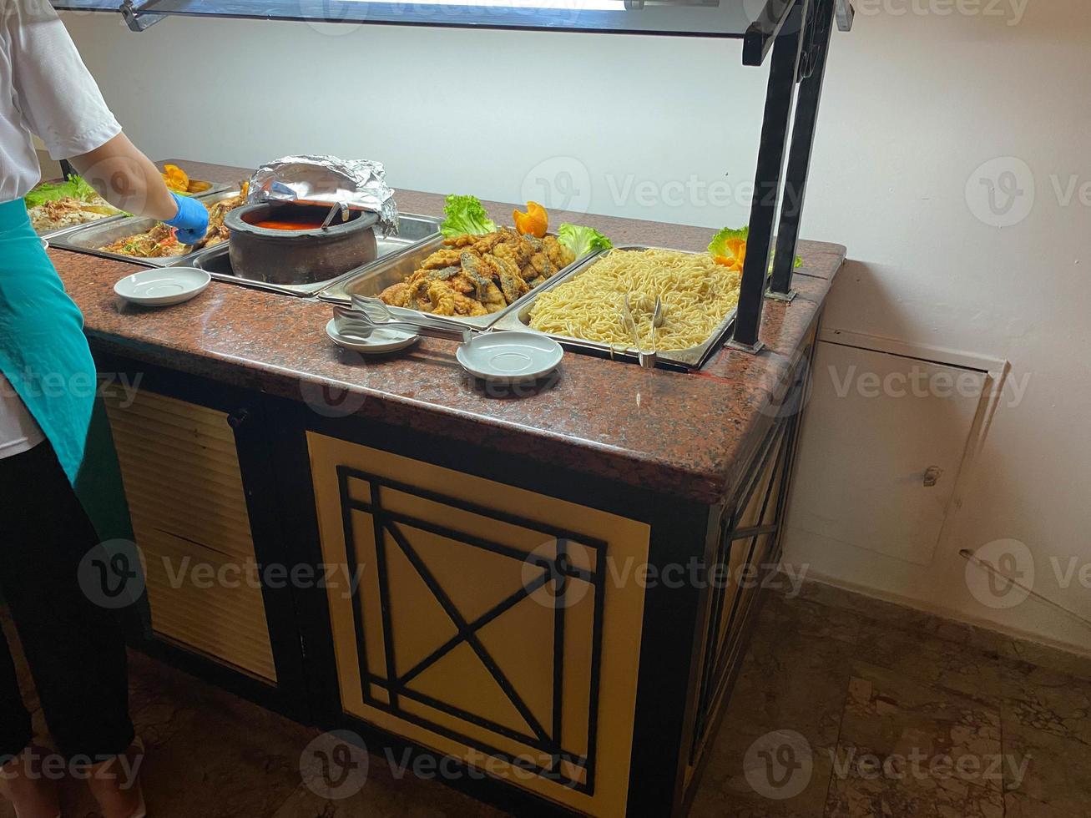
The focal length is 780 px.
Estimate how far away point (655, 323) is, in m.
1.452
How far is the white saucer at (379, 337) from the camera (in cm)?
137.0
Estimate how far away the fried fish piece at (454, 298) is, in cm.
157.1
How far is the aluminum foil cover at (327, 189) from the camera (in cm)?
191.0
